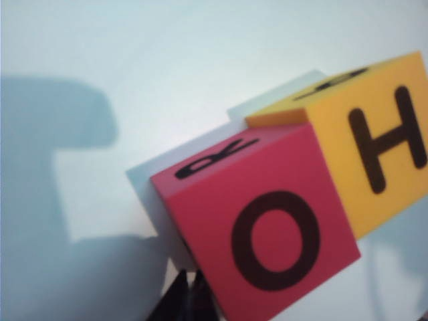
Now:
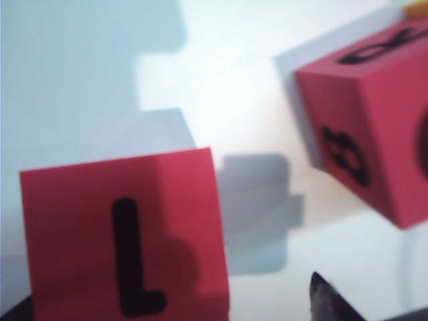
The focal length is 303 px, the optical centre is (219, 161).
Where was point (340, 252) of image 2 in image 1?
out of view
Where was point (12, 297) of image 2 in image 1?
out of view
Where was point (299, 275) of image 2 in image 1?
out of view
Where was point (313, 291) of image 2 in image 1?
on the gripper
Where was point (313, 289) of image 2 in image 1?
on the gripper
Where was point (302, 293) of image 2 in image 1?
out of view
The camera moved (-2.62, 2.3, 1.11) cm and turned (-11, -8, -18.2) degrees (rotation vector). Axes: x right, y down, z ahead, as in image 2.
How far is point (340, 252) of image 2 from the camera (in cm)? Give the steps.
Same point in image 1: out of view, so can't triangulate
Estimated depth ≈ 15.9 cm
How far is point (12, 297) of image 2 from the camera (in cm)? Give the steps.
Same point in image 1: out of view, so can't triangulate
Estimated depth ≈ 15.0 cm
